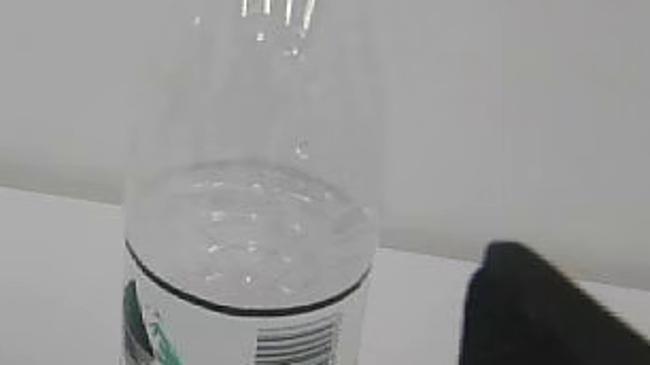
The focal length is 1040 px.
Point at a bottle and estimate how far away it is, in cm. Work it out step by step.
Location: (258, 145)
Endpoints: (127, 221), (377, 230)
Size in pixels = √((377 − 127)² + (230 − 221)²) = 250 px
Actual size ≈ 6.0 cm
Depth = focal length × actual size / size in pixels = 1040 × 6.0 / 250 = 25.0 cm
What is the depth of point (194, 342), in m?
0.239
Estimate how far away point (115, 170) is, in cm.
50.3
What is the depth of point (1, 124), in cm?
50.5
